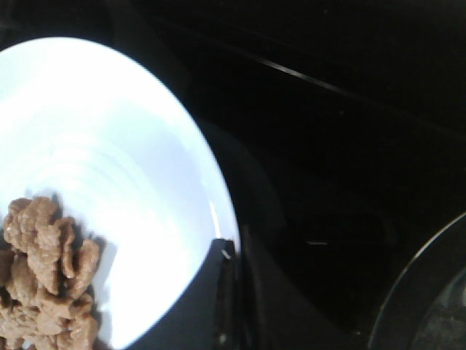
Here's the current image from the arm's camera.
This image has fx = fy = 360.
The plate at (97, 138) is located 0.081 m from the end effector's fingertips.
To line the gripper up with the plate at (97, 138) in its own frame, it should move 0.059 m to the left and 0.029 m up.
